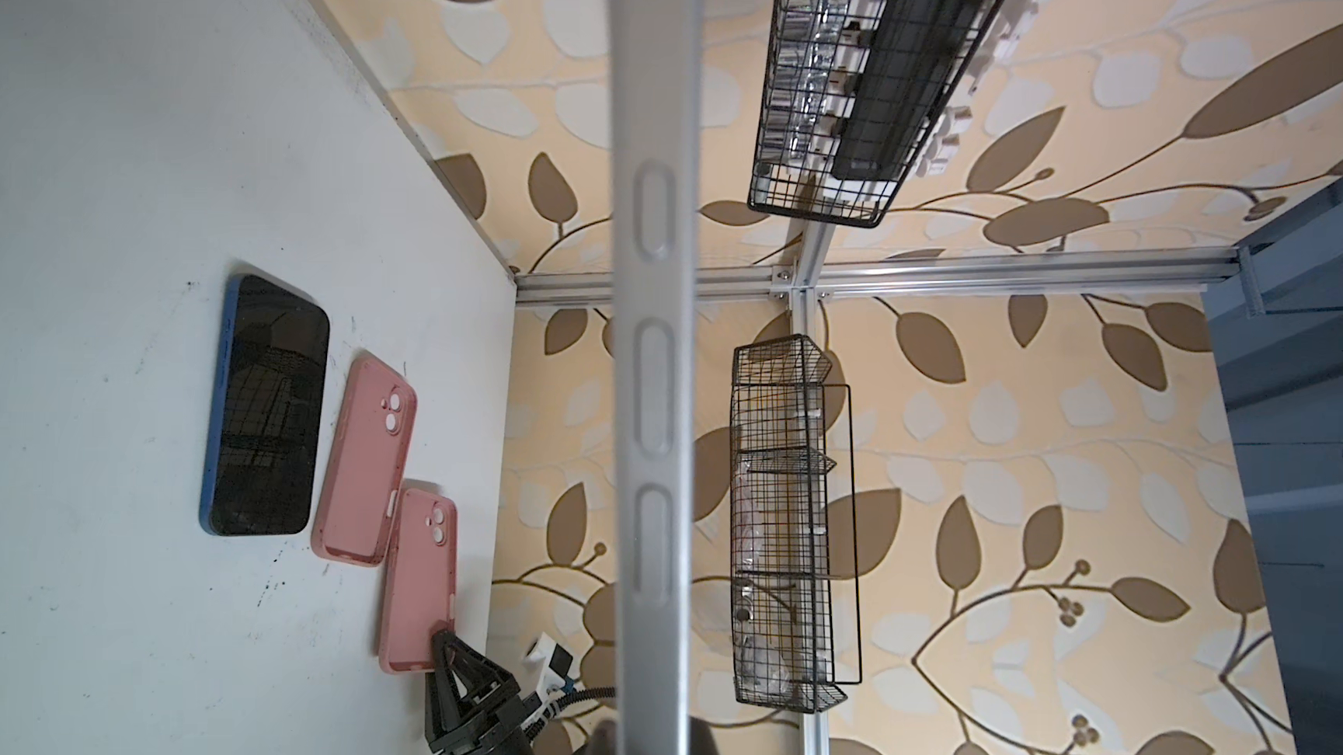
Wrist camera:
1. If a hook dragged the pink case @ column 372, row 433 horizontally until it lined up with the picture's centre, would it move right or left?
right
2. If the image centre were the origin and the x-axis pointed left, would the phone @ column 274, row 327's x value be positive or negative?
positive
